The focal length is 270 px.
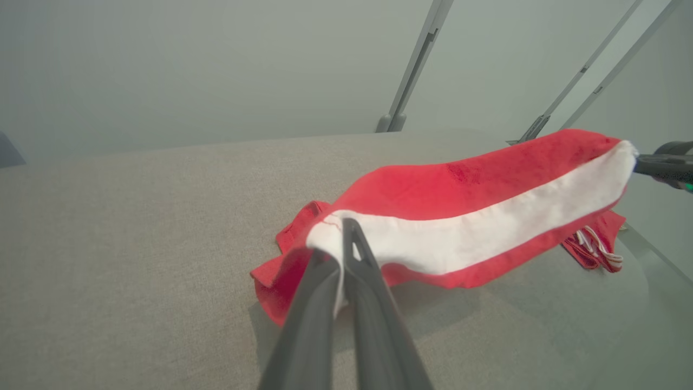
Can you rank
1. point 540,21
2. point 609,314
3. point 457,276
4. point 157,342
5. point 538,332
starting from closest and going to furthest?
point 457,276, point 157,342, point 538,332, point 609,314, point 540,21

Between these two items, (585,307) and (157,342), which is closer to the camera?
(157,342)

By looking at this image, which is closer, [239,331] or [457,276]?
[457,276]

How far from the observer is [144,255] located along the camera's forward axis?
258 mm

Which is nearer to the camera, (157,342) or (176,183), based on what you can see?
(157,342)

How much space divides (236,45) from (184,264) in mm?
465

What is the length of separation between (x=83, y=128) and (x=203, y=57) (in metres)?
0.287

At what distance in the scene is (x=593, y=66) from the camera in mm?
1025

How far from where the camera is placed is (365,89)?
0.761 m

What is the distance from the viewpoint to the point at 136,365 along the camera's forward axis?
0.198 metres

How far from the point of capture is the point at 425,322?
27.9cm

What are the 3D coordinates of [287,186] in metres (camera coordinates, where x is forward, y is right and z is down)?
(0.367, -0.078, -0.004)

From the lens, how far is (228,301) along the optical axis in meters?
0.246

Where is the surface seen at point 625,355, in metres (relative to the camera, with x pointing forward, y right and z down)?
(0.347, 0.397, 0.234)

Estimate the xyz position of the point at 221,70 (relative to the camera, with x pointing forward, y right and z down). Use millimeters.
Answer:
(562, -259, -252)

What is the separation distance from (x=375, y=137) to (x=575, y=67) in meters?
1.085

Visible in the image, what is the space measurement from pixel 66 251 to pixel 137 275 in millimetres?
76

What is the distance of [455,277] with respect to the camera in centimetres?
17.3

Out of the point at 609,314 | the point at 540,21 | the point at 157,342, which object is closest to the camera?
the point at 157,342

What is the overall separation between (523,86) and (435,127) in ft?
1.270

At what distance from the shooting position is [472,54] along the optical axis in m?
0.815

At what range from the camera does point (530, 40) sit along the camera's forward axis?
0.848m

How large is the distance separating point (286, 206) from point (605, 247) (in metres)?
0.524
